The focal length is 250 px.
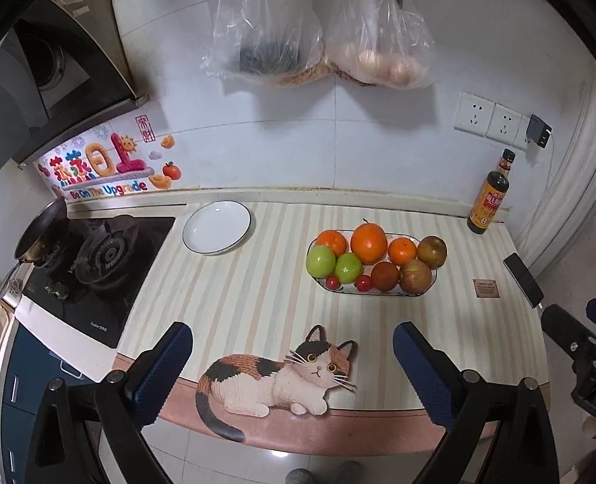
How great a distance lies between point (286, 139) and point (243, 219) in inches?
8.63

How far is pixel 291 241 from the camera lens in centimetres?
56.5

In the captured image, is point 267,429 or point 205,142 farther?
point 205,142

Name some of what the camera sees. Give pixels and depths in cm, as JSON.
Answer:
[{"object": "stove", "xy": [99, 260], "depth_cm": 53.9}, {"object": "empty white plate", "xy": [217, 227], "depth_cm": 60.1}, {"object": "striped mat", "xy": [249, 284], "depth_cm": 49.9}]

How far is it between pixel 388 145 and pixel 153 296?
628 mm

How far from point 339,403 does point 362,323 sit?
0.498 feet

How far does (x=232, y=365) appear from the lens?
1.279 ft

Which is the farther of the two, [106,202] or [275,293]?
[106,202]

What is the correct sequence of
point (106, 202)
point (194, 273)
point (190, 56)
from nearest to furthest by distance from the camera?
point (190, 56) → point (194, 273) → point (106, 202)

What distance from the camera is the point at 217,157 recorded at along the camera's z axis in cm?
57.2

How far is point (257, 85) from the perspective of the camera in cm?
42.1

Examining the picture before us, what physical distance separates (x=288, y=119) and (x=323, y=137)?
0.086m

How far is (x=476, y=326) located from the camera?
0.391 m

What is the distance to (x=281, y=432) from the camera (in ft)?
1.018

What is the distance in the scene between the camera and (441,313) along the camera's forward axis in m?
0.423

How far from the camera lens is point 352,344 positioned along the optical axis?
1.327 feet

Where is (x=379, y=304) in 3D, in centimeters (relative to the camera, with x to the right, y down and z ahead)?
(15.8, 12.0, 44.9)

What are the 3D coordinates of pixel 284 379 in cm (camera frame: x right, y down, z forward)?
(-2.2, 23.2, 37.1)
